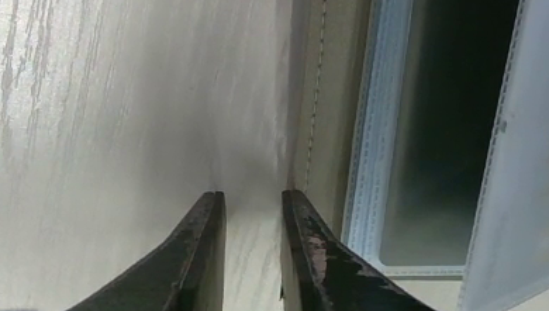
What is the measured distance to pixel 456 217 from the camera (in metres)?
0.162

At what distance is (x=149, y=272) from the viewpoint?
3.71 inches

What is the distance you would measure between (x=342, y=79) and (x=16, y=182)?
81mm

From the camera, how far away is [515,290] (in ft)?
0.462

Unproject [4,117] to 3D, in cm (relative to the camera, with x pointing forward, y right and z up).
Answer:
(13.6, -6.1, 0.9)

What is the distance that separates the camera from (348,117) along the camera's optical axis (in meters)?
0.150

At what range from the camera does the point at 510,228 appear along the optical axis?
131mm

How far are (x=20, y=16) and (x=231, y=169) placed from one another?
6.0 centimetres

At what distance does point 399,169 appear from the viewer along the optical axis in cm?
15.4

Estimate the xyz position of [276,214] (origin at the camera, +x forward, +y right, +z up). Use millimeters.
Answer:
(157, 0, -15)

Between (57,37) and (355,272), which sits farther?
(57,37)

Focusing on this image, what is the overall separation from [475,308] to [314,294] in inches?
2.42

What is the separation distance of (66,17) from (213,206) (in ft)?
0.172

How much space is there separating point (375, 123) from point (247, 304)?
60 mm

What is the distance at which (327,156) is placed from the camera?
0.501ft

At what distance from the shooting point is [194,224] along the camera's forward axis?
0.117 m

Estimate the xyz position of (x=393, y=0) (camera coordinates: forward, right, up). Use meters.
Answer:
(0.138, 0.027, 0.035)

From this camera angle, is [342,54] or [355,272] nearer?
[355,272]

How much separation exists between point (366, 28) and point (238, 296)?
0.253ft

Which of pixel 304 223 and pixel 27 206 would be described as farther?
pixel 27 206

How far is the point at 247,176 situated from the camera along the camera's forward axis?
0.152 meters

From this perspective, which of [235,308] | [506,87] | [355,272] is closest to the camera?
[355,272]

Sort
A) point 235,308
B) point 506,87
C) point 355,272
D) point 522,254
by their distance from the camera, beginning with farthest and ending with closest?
point 235,308
point 522,254
point 506,87
point 355,272
